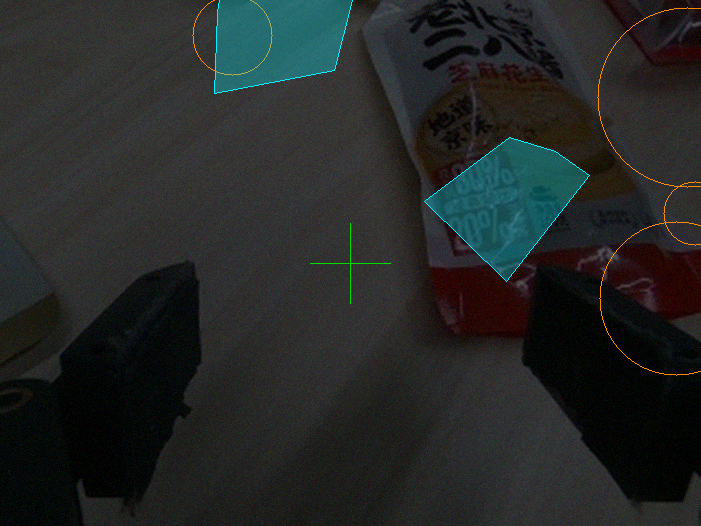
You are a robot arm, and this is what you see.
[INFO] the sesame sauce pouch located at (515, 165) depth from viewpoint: 144 mm
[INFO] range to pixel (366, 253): 141 mm
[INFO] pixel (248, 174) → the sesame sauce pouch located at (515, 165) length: 80 mm
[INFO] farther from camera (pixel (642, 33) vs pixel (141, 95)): Pixel (642, 33)
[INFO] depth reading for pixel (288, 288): 131 mm
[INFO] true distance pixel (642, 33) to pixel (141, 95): 216 mm
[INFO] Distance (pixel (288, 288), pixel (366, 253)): 26 mm
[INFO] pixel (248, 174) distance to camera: 145 mm
